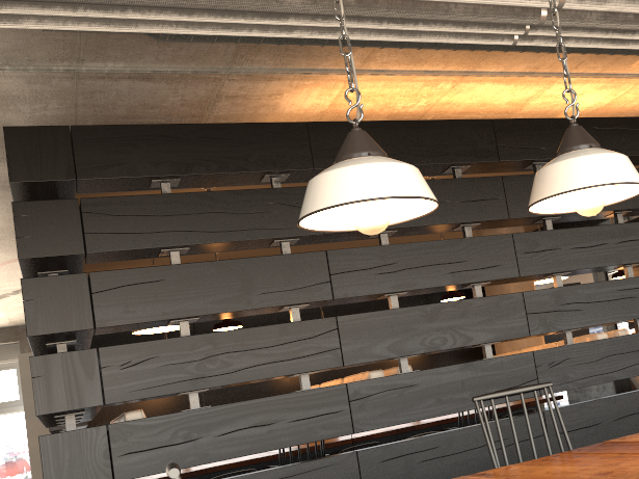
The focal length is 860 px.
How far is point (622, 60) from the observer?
5.80m

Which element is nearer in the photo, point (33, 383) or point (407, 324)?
point (33, 383)

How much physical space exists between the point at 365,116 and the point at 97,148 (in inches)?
82.9

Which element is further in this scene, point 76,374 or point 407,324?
point 407,324

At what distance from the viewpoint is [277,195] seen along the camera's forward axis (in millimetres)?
5166

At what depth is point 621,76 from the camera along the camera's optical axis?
6.08 metres

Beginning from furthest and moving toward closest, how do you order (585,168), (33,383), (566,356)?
(566,356), (33,383), (585,168)

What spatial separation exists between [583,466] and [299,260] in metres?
2.88

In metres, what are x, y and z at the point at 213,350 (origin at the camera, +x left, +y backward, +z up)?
(0.53, -4.90, -0.59)

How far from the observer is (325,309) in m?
11.1

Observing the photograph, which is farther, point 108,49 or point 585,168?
point 108,49

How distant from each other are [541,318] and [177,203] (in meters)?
2.27

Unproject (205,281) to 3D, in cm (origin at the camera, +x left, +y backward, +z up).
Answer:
(58, -497, -23)

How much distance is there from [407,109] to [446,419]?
2.38 m

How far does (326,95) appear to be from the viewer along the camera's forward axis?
594cm

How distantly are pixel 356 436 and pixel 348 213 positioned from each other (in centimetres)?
285

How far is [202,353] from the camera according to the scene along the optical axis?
4.88 metres

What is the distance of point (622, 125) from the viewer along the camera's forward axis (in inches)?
232

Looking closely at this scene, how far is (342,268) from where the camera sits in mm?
5159

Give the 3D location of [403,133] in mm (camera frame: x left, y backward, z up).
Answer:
(-518, -5440, 657)

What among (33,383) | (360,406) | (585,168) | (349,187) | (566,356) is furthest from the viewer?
(566,356)

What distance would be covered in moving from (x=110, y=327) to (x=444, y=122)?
2268 mm

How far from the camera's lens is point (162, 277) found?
492 centimetres
